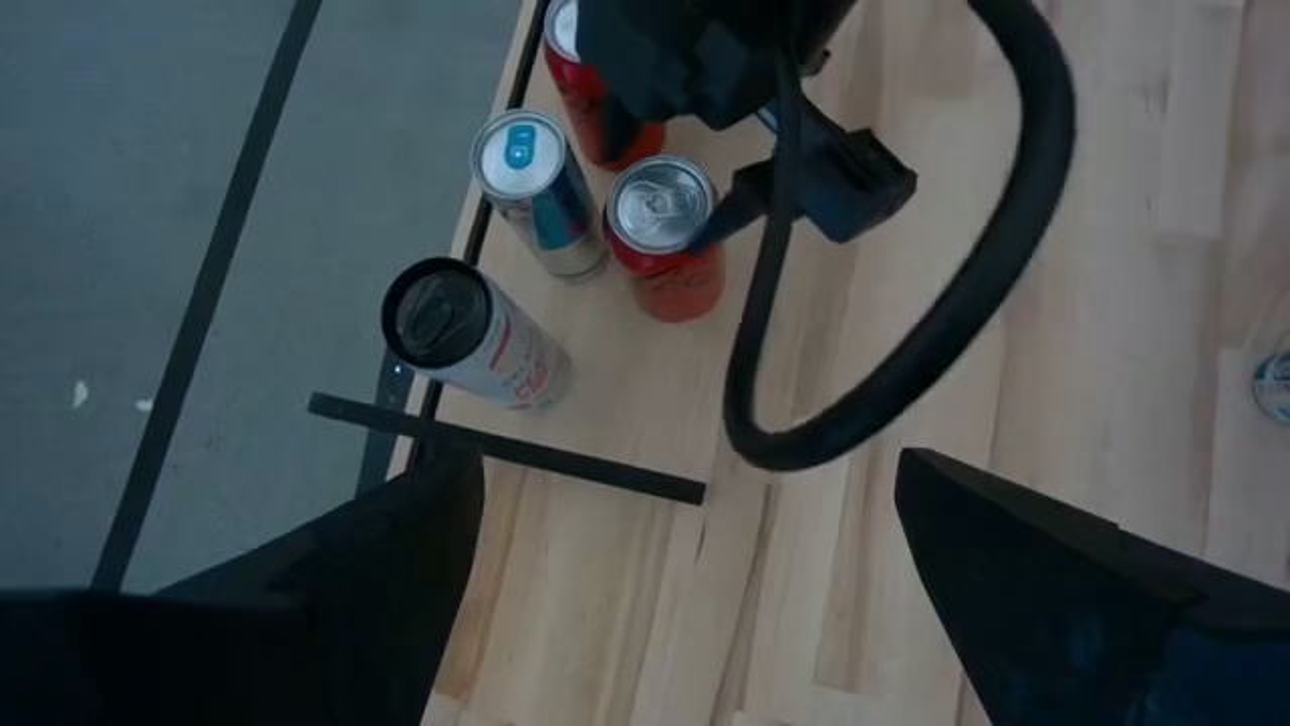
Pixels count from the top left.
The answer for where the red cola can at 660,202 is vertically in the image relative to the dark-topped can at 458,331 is up.
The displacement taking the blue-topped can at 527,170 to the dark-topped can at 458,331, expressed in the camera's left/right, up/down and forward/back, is 1.0 inches to the left, 3.4 inches down and 1.5 inches back.
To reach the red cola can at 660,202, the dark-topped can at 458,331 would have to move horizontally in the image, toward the right.
